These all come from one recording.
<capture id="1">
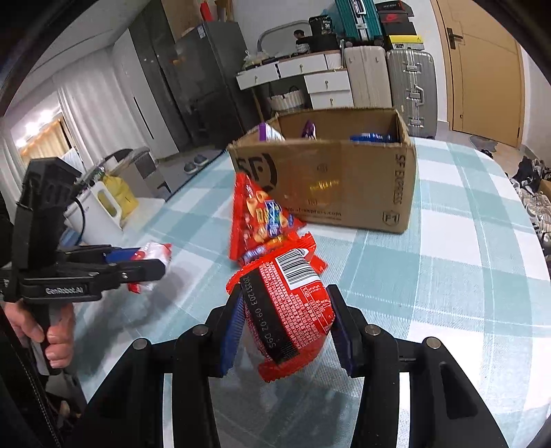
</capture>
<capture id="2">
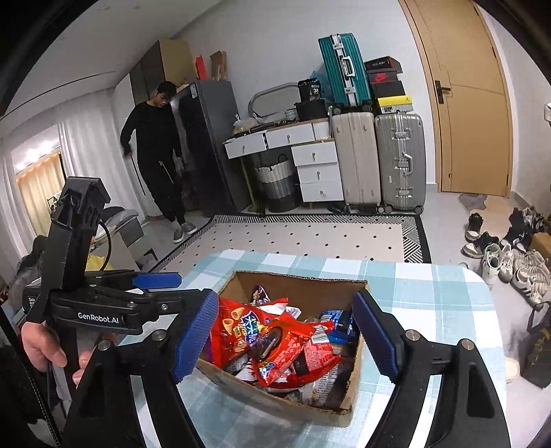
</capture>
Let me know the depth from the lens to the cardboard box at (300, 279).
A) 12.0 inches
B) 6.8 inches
A) 12.0 inches
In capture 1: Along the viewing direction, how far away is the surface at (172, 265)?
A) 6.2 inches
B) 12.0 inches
B) 12.0 inches
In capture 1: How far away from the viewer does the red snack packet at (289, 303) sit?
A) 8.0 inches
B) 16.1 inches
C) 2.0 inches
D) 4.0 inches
D) 4.0 inches
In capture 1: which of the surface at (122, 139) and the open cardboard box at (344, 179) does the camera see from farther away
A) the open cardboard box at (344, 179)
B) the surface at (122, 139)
B) the surface at (122, 139)
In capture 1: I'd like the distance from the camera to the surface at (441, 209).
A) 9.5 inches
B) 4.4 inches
A) 9.5 inches
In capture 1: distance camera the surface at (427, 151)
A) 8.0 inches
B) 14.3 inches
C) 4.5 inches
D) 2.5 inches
B) 14.3 inches
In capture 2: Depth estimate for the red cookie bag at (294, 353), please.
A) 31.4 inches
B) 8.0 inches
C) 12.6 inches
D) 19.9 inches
B) 8.0 inches
